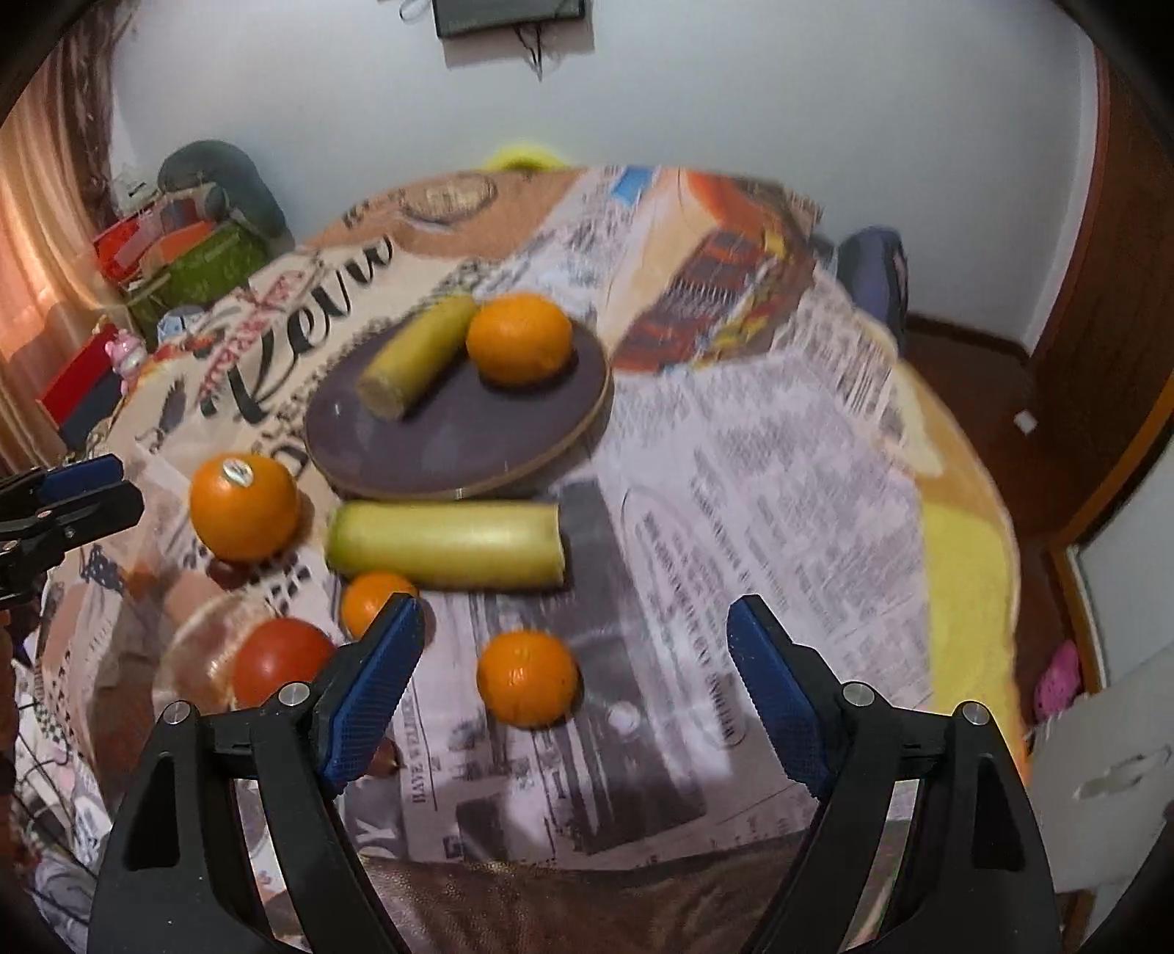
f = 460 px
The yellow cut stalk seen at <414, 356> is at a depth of 26 cm.
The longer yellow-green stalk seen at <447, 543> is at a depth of 18 cm.
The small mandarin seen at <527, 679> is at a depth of 15 cm.
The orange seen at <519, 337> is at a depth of 25 cm.
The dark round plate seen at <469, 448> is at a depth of 25 cm.
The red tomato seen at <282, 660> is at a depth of 13 cm.
